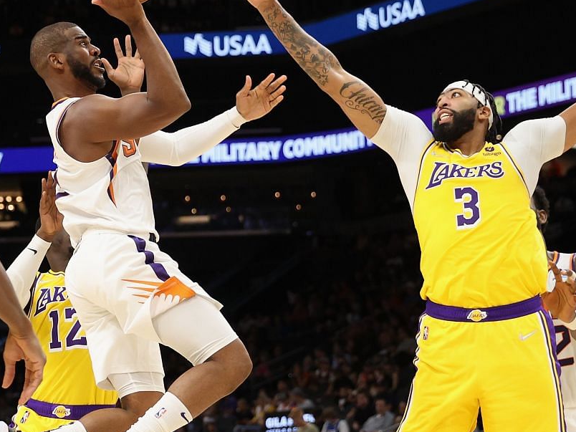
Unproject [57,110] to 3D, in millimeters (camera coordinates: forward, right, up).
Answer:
(5579, -944, 433)

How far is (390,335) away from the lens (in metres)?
23.7

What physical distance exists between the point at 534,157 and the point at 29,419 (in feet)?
9.34

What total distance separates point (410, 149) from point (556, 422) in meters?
1.35

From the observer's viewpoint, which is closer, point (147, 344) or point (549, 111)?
point (147, 344)

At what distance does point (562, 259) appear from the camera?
260 inches

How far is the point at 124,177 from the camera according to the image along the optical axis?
225 inches

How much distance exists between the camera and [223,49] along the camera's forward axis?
26280 millimetres

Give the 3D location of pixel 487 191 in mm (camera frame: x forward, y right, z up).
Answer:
(5693, 811, 97)

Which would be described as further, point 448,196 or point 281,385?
point 281,385

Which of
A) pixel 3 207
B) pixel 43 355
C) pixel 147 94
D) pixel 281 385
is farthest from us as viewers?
pixel 3 207

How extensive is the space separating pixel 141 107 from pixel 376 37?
2134cm

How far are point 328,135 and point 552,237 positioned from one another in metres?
4.64

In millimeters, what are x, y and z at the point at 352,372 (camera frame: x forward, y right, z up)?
(23455, 1109, -2689)

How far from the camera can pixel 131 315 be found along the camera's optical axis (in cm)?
549

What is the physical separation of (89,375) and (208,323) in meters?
1.60

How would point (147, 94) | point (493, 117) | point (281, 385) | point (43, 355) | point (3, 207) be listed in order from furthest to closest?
1. point (3, 207)
2. point (281, 385)
3. point (493, 117)
4. point (147, 94)
5. point (43, 355)

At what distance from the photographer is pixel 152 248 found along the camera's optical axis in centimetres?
558

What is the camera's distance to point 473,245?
562cm

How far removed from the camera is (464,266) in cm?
562

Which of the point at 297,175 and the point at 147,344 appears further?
the point at 297,175

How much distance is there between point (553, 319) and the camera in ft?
19.8

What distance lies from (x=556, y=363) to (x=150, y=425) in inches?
65.7
